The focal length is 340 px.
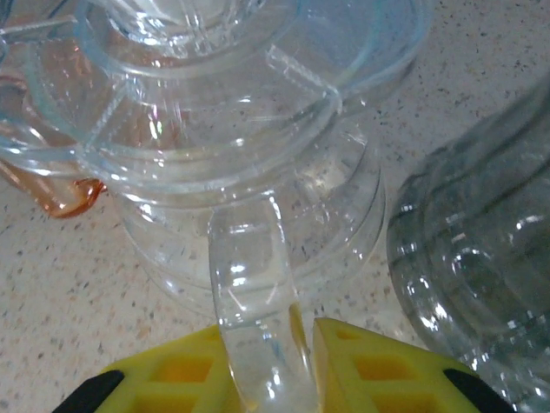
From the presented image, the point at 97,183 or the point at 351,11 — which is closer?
the point at 97,183

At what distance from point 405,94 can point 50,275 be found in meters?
0.20

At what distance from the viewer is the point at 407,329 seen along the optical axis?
130 mm

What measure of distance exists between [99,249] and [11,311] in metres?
0.04

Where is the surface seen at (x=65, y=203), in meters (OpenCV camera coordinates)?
(-0.107, -0.001, 0.172)

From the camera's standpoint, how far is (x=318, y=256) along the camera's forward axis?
146 mm

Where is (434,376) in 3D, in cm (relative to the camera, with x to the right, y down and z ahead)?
(2.9, 3.1, 6.0)

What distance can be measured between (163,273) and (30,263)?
0.07 meters

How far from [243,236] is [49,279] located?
0.305 feet

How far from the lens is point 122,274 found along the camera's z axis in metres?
0.15

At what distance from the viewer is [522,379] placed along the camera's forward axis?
0.12 meters

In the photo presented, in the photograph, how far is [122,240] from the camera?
0.528 ft

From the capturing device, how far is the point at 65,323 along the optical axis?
0.14 meters

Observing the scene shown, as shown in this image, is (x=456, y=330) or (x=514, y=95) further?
(x=514, y=95)

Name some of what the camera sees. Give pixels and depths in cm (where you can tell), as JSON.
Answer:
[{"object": "dark glass vessel", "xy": [483, 259]}, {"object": "orange cup", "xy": [57, 196], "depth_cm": 17.4}, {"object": "clear handle", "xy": [249, 285]}, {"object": "dripper handle", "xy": [253, 268], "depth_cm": 14.3}]

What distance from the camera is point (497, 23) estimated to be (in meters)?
0.20

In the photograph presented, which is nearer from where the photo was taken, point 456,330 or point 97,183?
point 456,330

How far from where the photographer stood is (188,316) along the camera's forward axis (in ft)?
0.46
